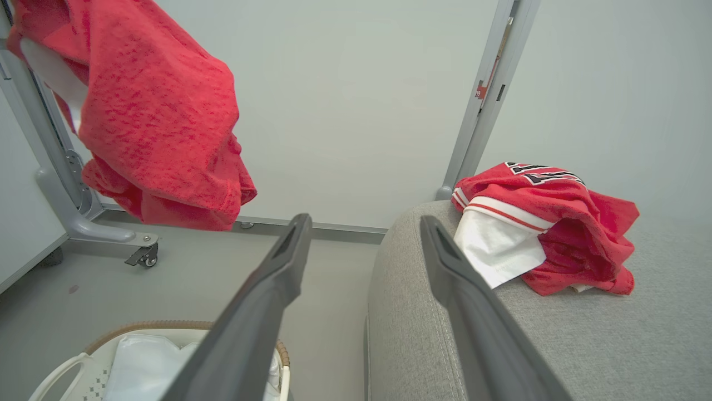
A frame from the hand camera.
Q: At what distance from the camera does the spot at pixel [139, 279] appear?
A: 65.0 centimetres
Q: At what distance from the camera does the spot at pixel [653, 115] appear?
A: 62.0 centimetres
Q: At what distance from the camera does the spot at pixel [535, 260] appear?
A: 27.2 centimetres
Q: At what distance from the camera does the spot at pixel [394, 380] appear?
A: 28.0 centimetres
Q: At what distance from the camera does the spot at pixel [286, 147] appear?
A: 67.3 centimetres
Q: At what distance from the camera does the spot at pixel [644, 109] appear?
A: 61.5 centimetres
